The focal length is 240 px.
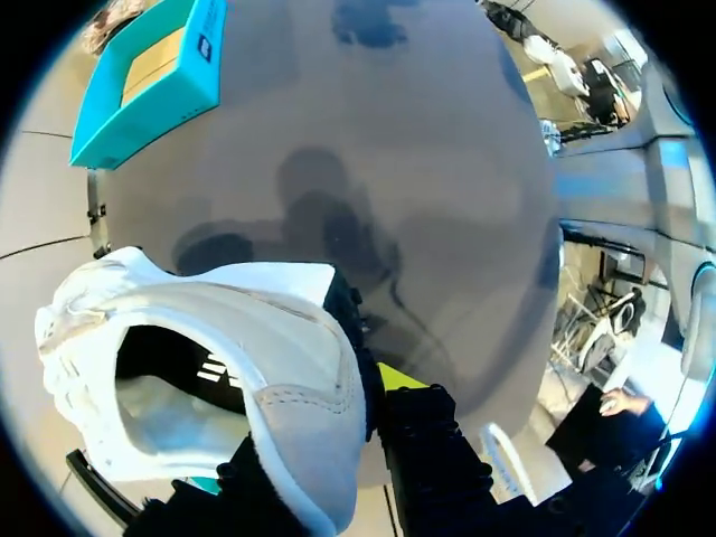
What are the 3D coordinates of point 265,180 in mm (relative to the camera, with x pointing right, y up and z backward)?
(-135, 140, -317)

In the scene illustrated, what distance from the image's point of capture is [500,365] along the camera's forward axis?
434 millimetres

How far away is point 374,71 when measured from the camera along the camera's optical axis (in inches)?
11.38

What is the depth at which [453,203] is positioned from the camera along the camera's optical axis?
13.79 inches

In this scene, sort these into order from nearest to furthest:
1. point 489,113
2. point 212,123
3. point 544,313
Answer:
point 212,123, point 489,113, point 544,313

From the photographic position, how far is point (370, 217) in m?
0.344

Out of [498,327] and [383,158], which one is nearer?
[383,158]

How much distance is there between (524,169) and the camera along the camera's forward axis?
1.137 feet

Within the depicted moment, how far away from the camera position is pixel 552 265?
0.396 meters

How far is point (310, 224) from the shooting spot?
33.8 cm

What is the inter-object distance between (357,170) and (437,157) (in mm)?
135

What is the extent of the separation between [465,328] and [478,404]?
0.238 m

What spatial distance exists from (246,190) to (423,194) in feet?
0.893

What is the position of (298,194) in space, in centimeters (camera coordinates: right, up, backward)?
(-8.4, 11.8, -32.7)

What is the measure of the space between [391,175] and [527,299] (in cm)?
37.9

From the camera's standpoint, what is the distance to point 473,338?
407 millimetres

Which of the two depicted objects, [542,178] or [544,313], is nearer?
[542,178]
